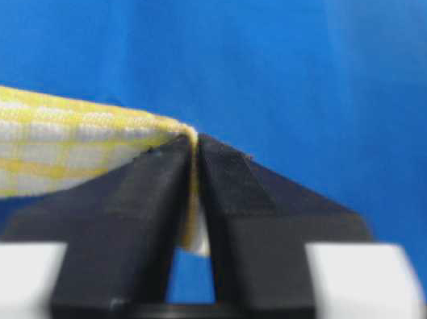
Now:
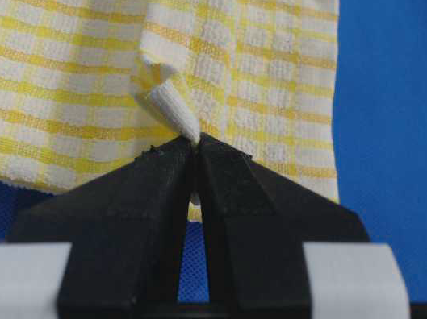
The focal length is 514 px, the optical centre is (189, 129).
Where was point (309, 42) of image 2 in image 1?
hidden
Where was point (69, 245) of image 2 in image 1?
on the gripper
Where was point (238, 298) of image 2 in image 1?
on the gripper
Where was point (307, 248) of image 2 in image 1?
on the gripper
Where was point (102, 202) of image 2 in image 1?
on the gripper
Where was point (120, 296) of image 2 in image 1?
on the gripper
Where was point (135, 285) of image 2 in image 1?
on the gripper
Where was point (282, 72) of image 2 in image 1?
hidden
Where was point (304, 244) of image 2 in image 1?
on the gripper
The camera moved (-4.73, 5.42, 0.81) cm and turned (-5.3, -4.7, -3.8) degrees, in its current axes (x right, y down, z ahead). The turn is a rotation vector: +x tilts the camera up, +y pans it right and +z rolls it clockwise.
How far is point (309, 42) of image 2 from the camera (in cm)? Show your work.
Same point in image 1: hidden, so can't triangulate
Depth by eye: about 22.8 cm
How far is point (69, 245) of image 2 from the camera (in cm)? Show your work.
Same point in image 1: it moves with the camera, so can't triangulate
Depth by eye: about 8.0 cm
